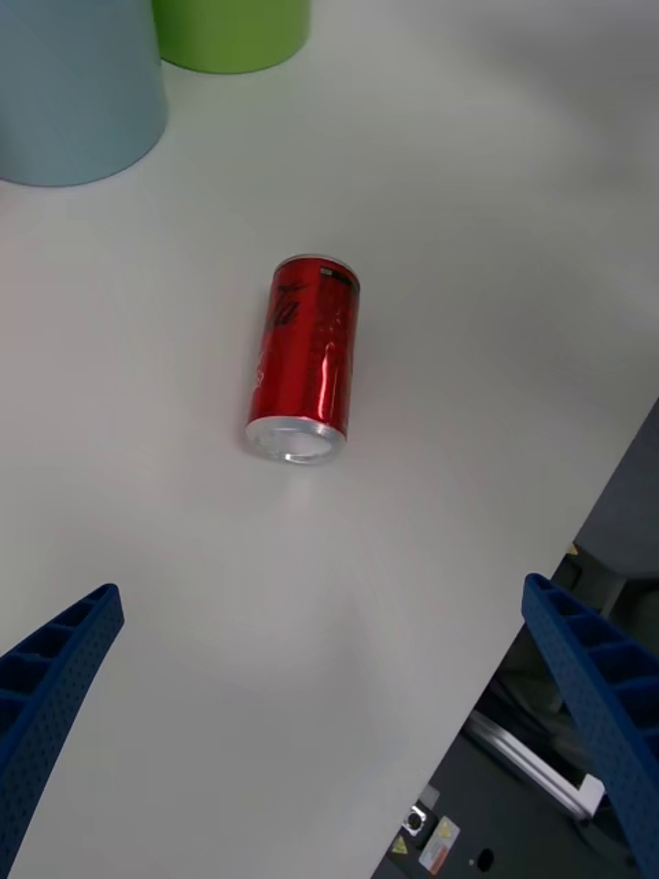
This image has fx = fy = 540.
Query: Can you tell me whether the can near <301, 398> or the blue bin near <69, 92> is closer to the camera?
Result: The can is in front.
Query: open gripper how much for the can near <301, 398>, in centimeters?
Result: About 4.7 cm across.
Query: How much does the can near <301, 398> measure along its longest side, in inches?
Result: I'd put the can near <301, 398> at 4.4 in.
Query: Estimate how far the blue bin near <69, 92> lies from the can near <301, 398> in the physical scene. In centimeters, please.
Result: Approximately 22.7 cm.
